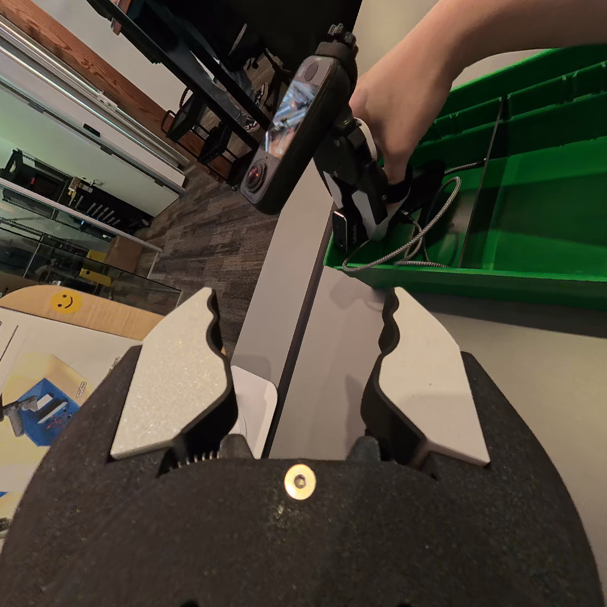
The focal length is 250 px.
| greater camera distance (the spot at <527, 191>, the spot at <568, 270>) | the spot at <527, 191> |
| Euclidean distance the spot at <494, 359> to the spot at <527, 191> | 0.195 m |
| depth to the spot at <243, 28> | 2.178 m |
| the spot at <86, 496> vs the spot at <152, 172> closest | the spot at <86, 496> |
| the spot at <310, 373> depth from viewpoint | 0.400 m |
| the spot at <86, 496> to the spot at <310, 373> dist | 0.361 m |
